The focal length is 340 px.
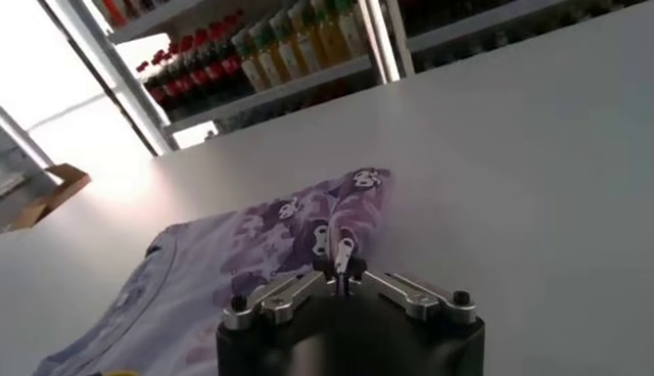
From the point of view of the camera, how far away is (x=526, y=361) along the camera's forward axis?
166 mm

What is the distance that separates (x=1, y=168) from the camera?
96.72 inches

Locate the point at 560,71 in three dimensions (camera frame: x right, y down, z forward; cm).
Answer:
(25.4, -13.1, 36.7)

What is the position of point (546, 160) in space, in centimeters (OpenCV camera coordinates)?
(17.5, -2.3, 27.0)

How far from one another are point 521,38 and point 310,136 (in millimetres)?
885

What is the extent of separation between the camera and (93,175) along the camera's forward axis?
255.6 centimetres

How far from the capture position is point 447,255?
0.234 m

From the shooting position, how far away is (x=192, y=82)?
118.7 cm

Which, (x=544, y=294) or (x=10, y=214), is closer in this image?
(x=544, y=294)

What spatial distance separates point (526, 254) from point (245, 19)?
51.25 inches

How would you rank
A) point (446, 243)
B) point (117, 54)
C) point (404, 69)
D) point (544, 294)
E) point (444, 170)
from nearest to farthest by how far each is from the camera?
point (544, 294), point (446, 243), point (444, 170), point (404, 69), point (117, 54)

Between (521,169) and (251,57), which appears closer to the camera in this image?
(521,169)

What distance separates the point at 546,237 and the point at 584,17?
104.8cm

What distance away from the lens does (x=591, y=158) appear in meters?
0.253

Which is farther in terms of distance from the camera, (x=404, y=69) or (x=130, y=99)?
(x=130, y=99)

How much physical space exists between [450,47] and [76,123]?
2440mm

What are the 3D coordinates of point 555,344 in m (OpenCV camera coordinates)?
(0.113, 0.078, 0.167)

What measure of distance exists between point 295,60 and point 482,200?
92.7cm

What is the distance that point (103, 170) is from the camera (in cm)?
250.3

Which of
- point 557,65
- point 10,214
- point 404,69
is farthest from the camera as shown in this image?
point 10,214

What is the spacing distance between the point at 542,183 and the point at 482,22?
0.780 metres

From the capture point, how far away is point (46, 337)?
1.121 feet

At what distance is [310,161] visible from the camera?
1.395ft
